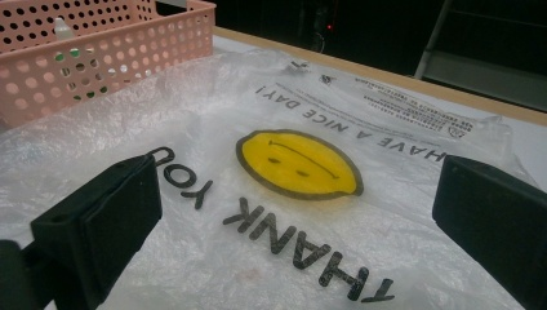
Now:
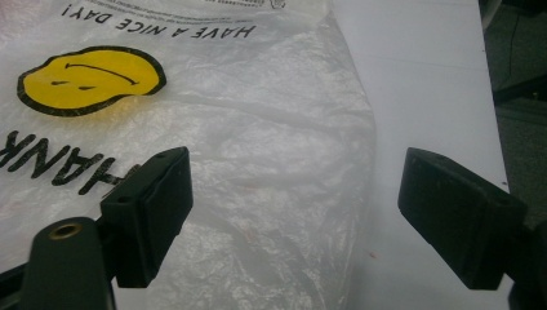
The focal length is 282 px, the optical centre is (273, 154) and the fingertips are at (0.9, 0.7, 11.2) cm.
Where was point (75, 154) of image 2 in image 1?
[302, 238]
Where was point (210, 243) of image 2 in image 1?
out of view
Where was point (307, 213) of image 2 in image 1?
out of view
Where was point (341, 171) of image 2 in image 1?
out of view
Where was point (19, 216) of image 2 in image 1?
[269, 290]
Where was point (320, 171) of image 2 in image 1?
out of view
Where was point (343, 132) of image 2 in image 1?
out of view
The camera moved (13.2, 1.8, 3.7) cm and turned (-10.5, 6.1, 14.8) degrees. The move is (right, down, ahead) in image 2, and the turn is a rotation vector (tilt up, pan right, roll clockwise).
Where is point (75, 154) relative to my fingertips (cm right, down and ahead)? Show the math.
Same point in image 1: (302, 238)
Lens distortion: small
Without the rotation = (302, 238) rotated by (10.5, -6.1, -14.8) degrees = (285, 178)
Parallax in x = 285 - 75 = 210 px
Pixels from centre = 285 - 273 = 12 px
Depth = (focal length * move right - pixels from centre * move ahead) / parallax = (282 * 13.2 - 12 * 3.7) / 210 = (3722.4 - 44.4) / 210 = 3678 / 210 = 17.5 cm
Right of the camera = (x - centre x) * depth / focal length = (75 - 273) * 17.5 / 282 = -12.3 cm
Down from the camera = (y - centre y) * depth / focal length = (154 - 154) * 17.5 / 282 = 0.0 cm
From the fingertips = (right, down, depth) - fingertips = (-12.3, 0.0, 17.5) - (0.9, 0.7, 11.2) = (-13.2, -0.7, 6.3) cm
Would the fingertips close on that exact spot? no
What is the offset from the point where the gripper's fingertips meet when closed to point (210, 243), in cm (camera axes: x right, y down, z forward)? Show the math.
Same point in image 1: out of view, so can't triangulate
Depth ≈ 13.1 cm
Right of the camera = (x - centre x) * depth / focal length = (210 - 273) * 13.1 / 282 = -2.9 cm
Down from the camera = (y - centre y) * depth / focal length = (243 - 154) * 13.1 / 282 = 4.1 cm
From the fingertips = (right, down, depth) - fingertips = (-2.9, 4.1, 13.1) - (0.9, 0.7, 11.2) = (-3.8, 3.4, 1.9) cm
Would the fingertips close on that exact spot? no
